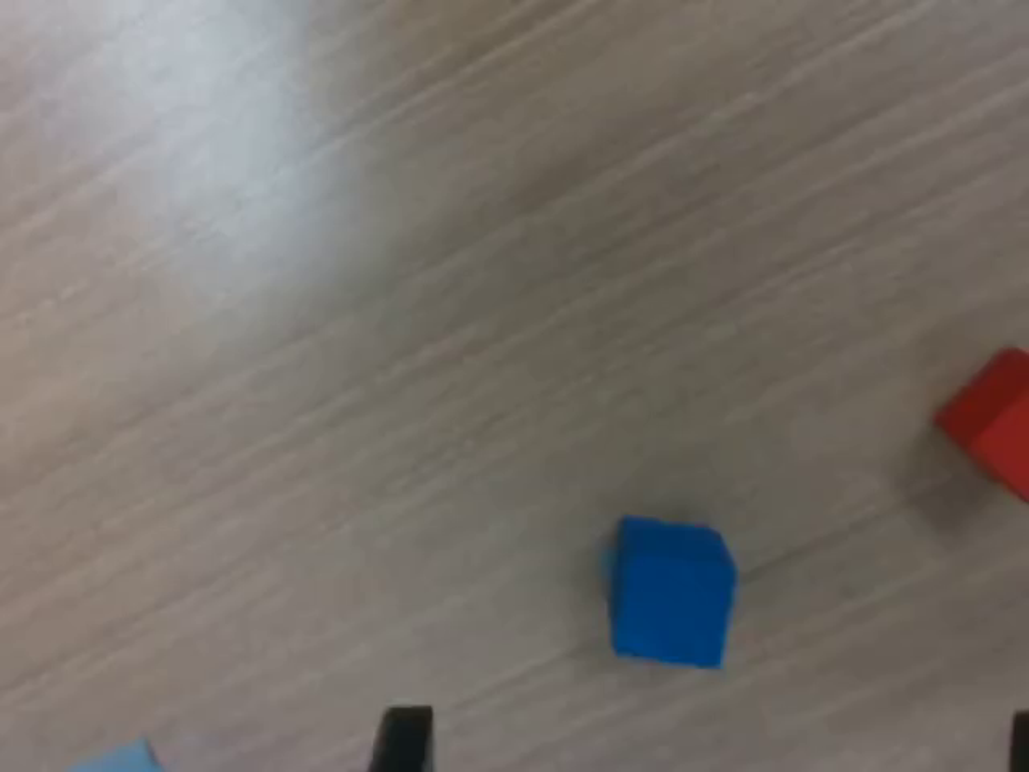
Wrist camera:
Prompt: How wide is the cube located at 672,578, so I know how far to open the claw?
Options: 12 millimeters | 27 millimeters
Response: 27 millimeters

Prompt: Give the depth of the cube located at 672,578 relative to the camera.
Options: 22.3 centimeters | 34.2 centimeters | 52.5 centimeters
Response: 22.3 centimeters

